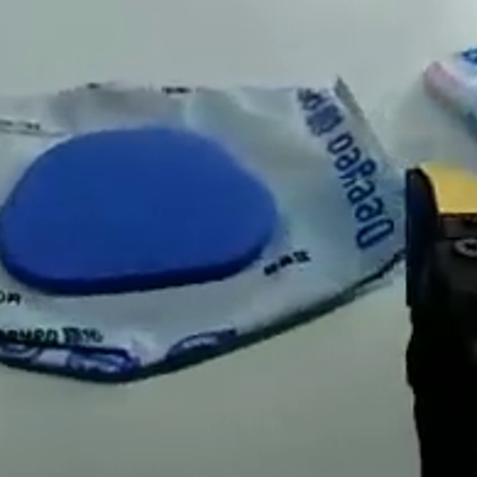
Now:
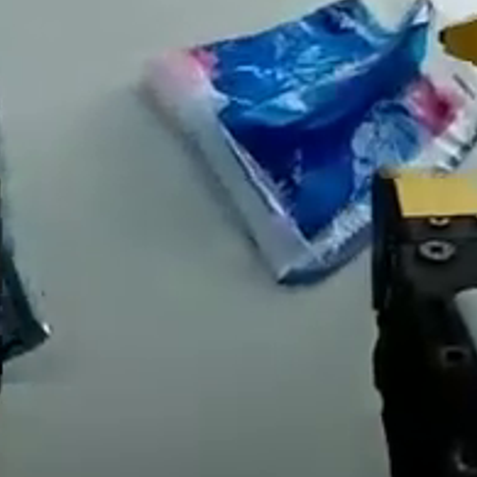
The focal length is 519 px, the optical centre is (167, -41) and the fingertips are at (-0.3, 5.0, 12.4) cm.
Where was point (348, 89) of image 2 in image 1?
out of view
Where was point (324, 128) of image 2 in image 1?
out of view
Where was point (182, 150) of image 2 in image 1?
[465, 129]
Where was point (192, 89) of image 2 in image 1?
[468, 80]
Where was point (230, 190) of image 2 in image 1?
out of view
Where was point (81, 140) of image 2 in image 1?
[399, 124]
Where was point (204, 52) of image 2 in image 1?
[464, 56]
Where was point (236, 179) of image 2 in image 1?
out of view
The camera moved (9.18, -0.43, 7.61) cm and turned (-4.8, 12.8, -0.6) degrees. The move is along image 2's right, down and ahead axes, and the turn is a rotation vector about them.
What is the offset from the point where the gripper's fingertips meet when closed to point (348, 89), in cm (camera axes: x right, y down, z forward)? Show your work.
Same point in image 1: out of view, so can't triangulate
Depth by eye ~ 19.1 cm
Right of the camera ~ 7.1 cm
Down from the camera ~ 5.1 cm
From the fingertips = (right, down, depth) - fingertips = (7.1, 5.1, 19.1) - (-0.3, 5.0, 12.4) = (7.4, 0.1, 6.7) cm
Between the fingers? no
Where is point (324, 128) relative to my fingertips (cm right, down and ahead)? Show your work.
Same point in image 1: out of view, so can't triangulate
Depth by eye ~ 18.4 cm
Right of the camera ~ 6.0 cm
Down from the camera ~ 6.4 cm
From the fingertips = (right, down, depth) - fingertips = (6.0, 6.4, 18.4) - (-0.3, 5.0, 12.4) = (6.3, 1.4, 6.0) cm
Between the fingers? no
